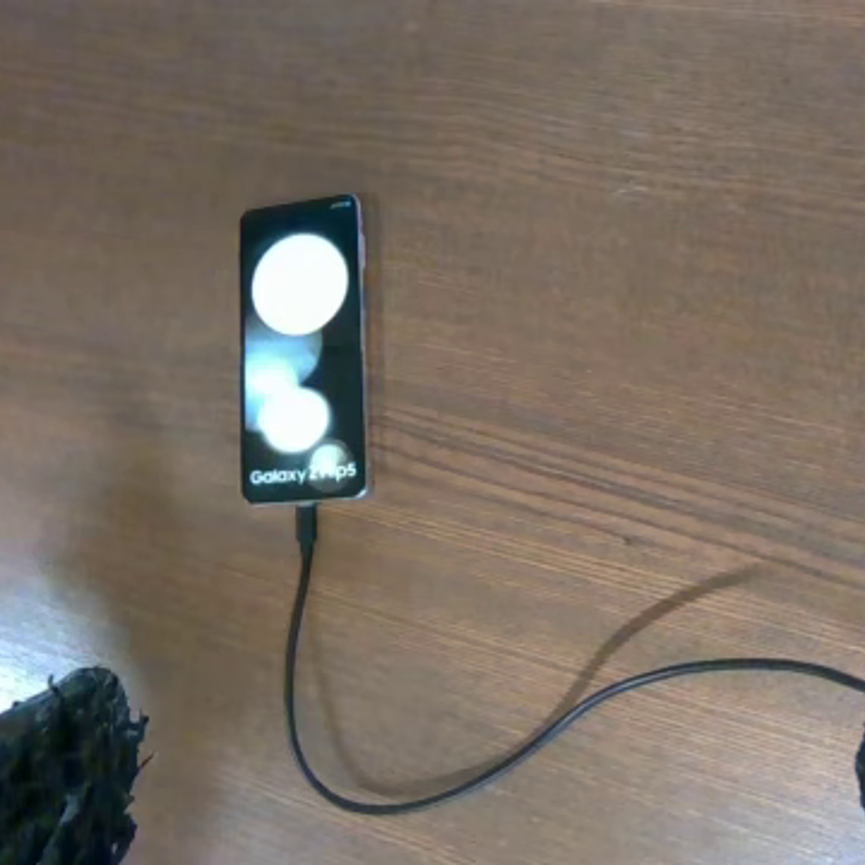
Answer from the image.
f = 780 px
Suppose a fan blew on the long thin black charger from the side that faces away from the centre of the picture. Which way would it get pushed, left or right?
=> left
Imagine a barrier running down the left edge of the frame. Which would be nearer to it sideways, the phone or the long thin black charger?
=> the phone
